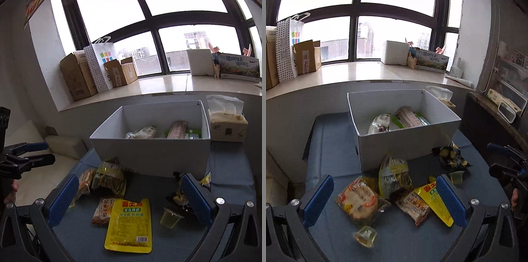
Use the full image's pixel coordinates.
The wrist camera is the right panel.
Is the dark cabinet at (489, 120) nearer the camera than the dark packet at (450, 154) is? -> no
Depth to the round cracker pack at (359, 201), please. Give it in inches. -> 7.8 inches
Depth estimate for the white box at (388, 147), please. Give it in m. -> 0.263 metres
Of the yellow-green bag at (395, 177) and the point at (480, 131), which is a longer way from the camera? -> the point at (480, 131)
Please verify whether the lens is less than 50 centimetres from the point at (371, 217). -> yes
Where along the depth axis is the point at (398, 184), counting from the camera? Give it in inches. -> 8.8 inches
